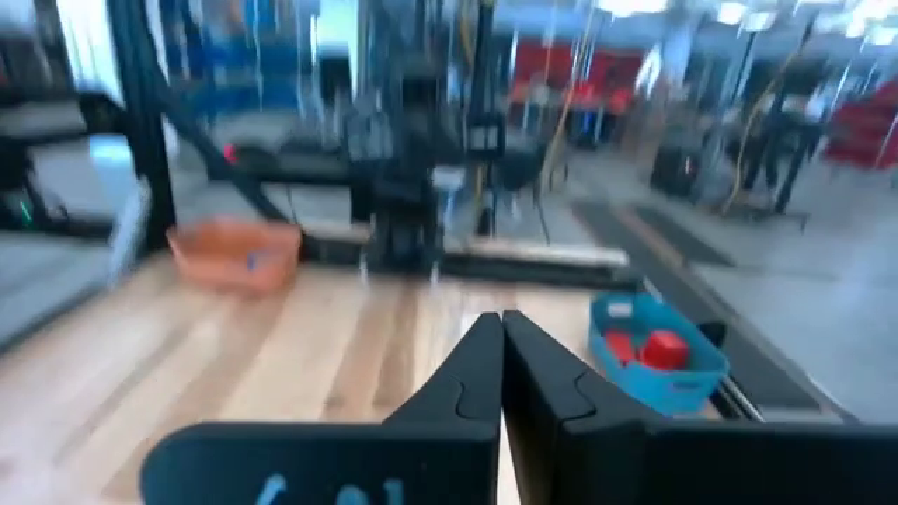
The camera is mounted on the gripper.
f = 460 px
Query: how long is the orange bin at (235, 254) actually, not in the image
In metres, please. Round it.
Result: approximately 0.16 metres
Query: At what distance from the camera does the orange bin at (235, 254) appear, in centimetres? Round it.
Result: approximately 63 centimetres
